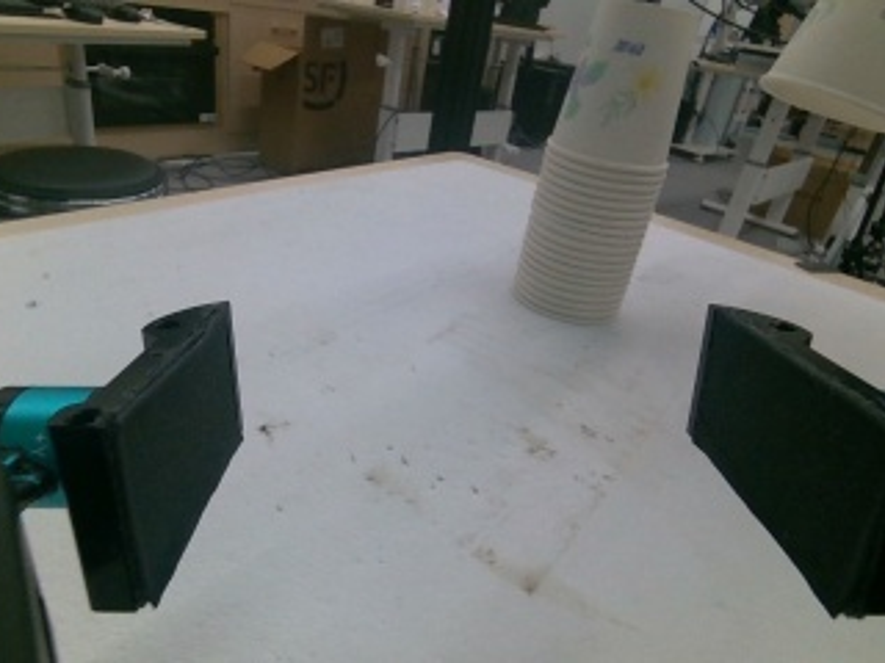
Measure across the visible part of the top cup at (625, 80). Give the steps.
Real span ≈ 5.5 cm
Edge pixels: (579, 68), (677, 94)
Span in pixels = √((677 − 579)² + (94 − 68)²) = 101 px
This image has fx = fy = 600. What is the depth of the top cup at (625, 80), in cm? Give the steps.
Distance from the camera = focal length × real span ÷ span in pixels = 600 × 5.5 ÷ 101 = 32.7 cm
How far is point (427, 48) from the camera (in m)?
2.482
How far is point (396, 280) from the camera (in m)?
0.398
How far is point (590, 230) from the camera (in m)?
0.350
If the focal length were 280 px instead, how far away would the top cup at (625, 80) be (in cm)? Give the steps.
Distance from the camera = focal length × real span ÷ span in pixels = 280 × 5.5 ÷ 101 = 15.2 cm
